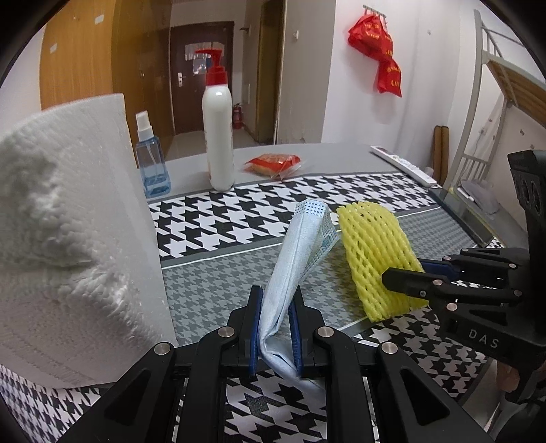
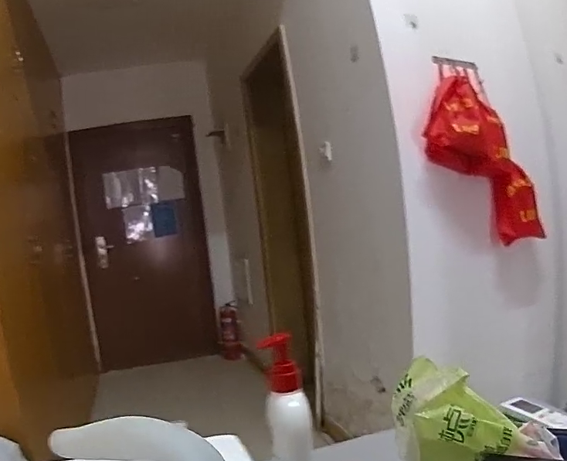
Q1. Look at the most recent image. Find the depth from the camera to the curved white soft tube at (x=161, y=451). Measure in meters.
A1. 0.112 m.

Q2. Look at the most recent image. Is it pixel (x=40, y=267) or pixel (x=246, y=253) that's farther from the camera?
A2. The farther one is pixel (x=246, y=253).

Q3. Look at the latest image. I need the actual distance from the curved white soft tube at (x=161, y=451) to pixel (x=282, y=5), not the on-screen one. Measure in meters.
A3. 2.450 m or so.

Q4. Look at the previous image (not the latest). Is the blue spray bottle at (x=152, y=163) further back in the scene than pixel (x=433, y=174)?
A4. no

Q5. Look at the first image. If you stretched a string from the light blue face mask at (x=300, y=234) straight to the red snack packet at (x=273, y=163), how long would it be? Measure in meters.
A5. Approximately 0.234 m.

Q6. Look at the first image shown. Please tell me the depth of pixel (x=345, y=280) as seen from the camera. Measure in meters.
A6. That's 0.186 m.

